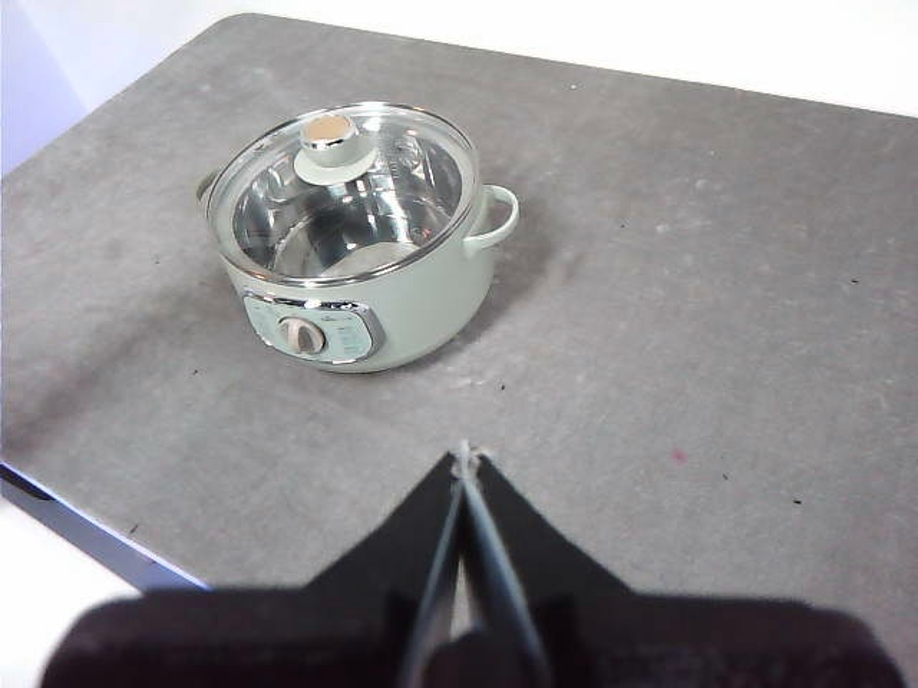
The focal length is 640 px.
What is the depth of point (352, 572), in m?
0.083
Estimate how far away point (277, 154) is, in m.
0.596
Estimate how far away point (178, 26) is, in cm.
102.1
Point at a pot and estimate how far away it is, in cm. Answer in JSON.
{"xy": [352, 228], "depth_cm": 65.3}
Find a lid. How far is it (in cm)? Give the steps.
Location: (362, 168)
Edges: (209, 218), (476, 172)
Size in the image = √((476 - 209)² + (218 - 172)²) = 271 px
True size ≈ 23.2 cm
Depth = focal length × true size / size in the image = 640 × 23.2 / 271 = 54.8 cm
